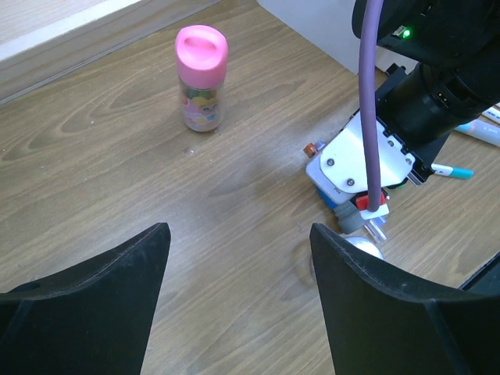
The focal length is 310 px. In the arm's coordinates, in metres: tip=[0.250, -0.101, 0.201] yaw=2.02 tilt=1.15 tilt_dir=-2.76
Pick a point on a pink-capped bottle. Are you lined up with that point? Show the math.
Pink-capped bottle: pixel (201, 48)
Where the gripper would land if lowered vertically: (219, 254)
Gap right in the image: about -0.024 m
Gap up in the image: about 0.147 m
Image right, in the arm's axes = (cos(yaw), sin(yaw)) = (cos(2.02), sin(2.02)) = (-0.434, 0.901)
Image up, in the arm's axes = (-sin(yaw), cos(yaw)) = (-0.901, -0.434)
Move = gap right * image right + gap up * image up = -0.024 * (-0.434, 0.901) + 0.147 * (-0.901, -0.434) = (-0.122, -0.085) m
New position = tip + move = (0.250, -0.101) + (-0.122, -0.085) = (0.128, -0.186) m
Distance to move = sqrt((-0.122)^2 + (-0.085)^2) = 0.149 m
Lined up (within 0.02 m)? 0.149 >= 0.02, so no
